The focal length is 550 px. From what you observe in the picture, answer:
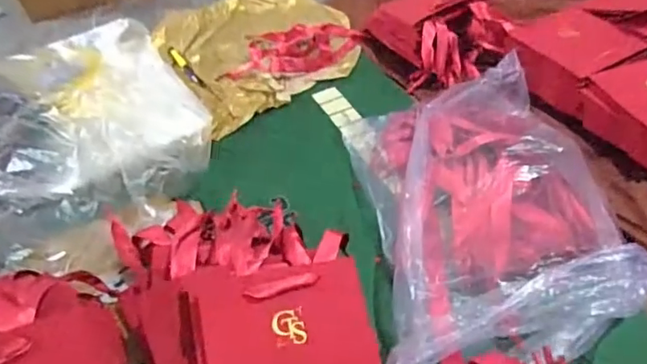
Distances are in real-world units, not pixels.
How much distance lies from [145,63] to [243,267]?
446 millimetres

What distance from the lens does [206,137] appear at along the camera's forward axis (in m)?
0.717

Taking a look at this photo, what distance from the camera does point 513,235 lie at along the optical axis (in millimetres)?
536

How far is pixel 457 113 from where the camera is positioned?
659 millimetres

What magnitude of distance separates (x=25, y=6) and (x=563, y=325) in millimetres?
2202

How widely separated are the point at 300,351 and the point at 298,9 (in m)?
0.701

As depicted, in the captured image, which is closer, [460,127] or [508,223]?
[508,223]

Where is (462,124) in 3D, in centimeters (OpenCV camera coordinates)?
(16.9, -6.9, 65.1)

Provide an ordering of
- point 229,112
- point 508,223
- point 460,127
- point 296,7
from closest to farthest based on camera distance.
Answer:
point 508,223 → point 460,127 → point 229,112 → point 296,7

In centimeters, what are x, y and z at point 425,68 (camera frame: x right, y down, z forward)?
(14.9, -16.4, 78.7)

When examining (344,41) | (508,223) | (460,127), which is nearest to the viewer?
(508,223)

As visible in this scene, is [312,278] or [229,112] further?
[229,112]

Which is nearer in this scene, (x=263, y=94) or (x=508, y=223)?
(x=508, y=223)

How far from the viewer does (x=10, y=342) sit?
1.409ft

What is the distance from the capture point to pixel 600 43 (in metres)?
0.704

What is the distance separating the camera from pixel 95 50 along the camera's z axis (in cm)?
85.5

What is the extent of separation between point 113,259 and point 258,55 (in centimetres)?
39.7

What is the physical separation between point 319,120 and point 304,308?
384 millimetres

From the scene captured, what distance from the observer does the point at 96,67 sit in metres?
0.816

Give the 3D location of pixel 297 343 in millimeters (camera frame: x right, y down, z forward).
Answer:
(-21, 139, 474)

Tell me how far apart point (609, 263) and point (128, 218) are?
0.503 metres

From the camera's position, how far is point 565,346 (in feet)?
1.522

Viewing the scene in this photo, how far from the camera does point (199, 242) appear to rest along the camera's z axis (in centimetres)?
55.9
